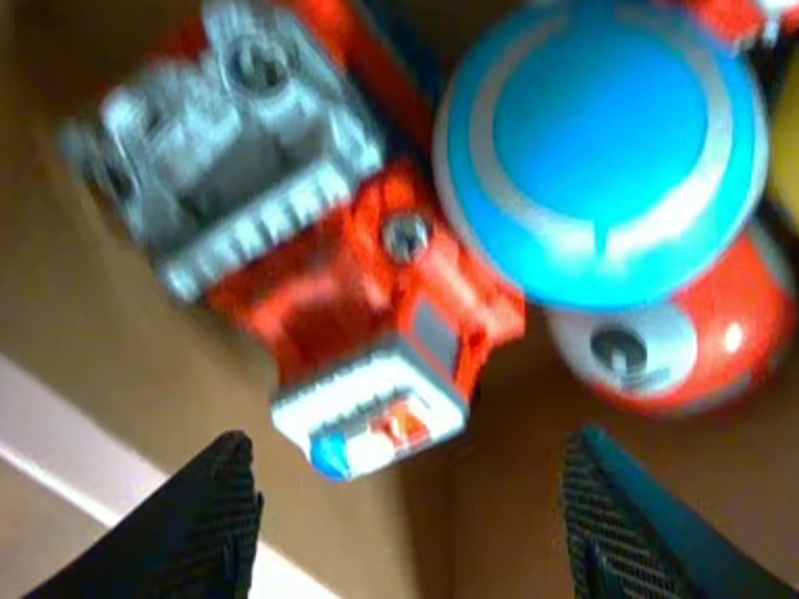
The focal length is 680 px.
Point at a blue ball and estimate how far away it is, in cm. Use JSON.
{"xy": [602, 140], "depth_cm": 10.2}
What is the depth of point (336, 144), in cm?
12.1
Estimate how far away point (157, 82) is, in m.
0.12
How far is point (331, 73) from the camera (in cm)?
12.5
